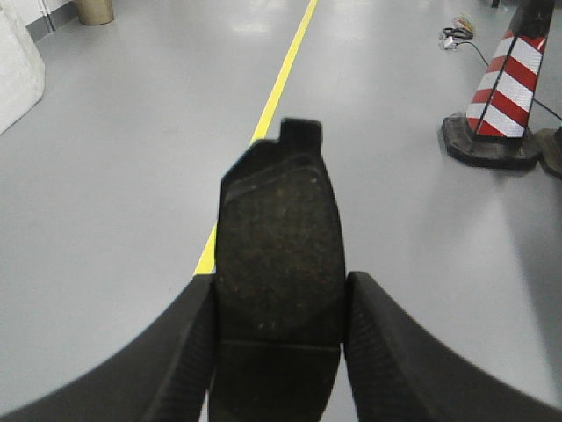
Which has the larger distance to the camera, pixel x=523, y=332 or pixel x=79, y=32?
Pixel x=79, y=32
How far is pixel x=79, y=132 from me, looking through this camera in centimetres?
204cm
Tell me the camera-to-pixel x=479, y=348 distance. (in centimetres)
120cm
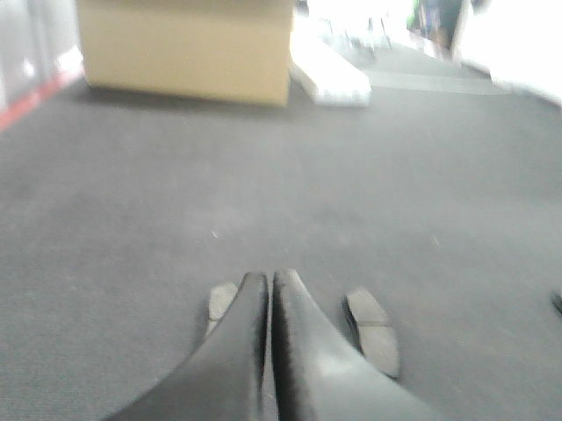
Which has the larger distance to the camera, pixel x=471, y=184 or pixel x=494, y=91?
Pixel x=494, y=91
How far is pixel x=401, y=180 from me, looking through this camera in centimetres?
70cm
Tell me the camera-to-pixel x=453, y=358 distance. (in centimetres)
38cm
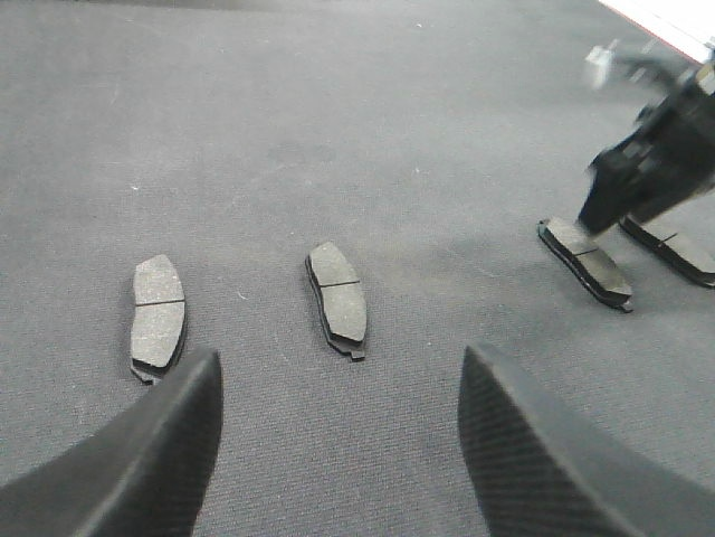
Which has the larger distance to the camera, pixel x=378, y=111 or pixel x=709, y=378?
Pixel x=378, y=111
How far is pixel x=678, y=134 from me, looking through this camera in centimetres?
39cm
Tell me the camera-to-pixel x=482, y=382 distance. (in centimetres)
11cm
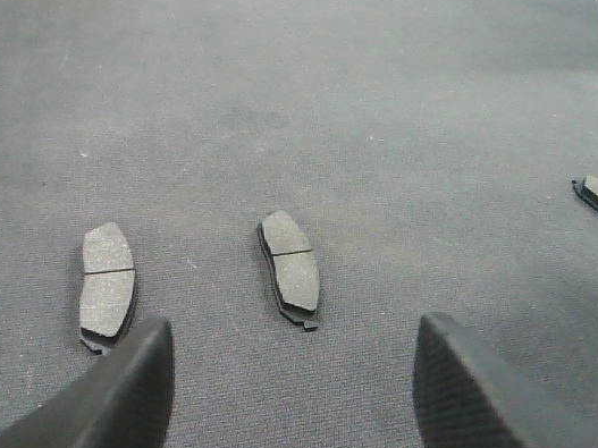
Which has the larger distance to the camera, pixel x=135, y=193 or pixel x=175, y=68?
Pixel x=175, y=68
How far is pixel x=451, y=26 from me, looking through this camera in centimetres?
82cm
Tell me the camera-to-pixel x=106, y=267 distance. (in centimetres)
39cm
